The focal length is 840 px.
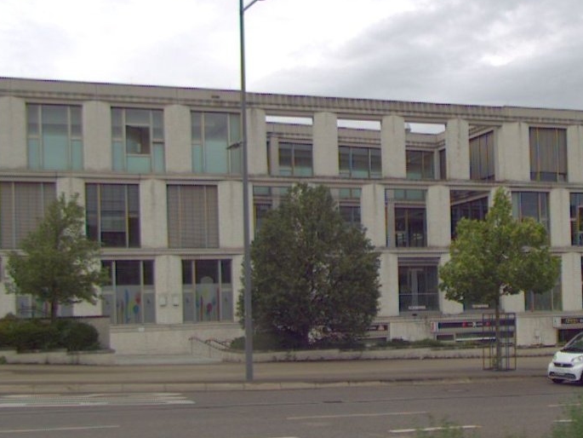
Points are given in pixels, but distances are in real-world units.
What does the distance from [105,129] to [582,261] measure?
3030cm

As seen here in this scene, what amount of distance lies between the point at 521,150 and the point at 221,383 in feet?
120

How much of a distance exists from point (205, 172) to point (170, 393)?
29685mm

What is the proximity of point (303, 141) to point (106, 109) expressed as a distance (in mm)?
15862

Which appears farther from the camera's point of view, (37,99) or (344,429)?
(37,99)

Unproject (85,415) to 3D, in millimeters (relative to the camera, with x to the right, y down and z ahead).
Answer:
(-3445, 3186, 14225)

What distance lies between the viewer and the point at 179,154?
1853 inches

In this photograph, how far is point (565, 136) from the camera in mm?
53270

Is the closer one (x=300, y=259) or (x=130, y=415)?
(x=130, y=415)

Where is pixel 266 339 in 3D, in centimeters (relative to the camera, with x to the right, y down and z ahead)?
(-96, 468, 3372)

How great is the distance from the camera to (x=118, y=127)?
4677 centimetres

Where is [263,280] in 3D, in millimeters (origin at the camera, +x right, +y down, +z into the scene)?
(-1167, 2579, 36481)

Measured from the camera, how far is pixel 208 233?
47331 millimetres

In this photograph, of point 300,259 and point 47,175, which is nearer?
point 300,259

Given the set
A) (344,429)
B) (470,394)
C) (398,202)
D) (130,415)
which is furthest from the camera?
(398,202)

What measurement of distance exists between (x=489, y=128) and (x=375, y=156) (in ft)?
34.3

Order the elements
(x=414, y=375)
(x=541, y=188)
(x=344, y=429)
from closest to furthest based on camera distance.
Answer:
(x=344, y=429)
(x=414, y=375)
(x=541, y=188)

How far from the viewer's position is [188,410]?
575 inches

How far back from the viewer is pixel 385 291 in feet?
161

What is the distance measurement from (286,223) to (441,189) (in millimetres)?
20291

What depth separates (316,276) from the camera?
32.3 meters

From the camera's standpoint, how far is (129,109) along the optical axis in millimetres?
47934

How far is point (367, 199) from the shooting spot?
4945 cm
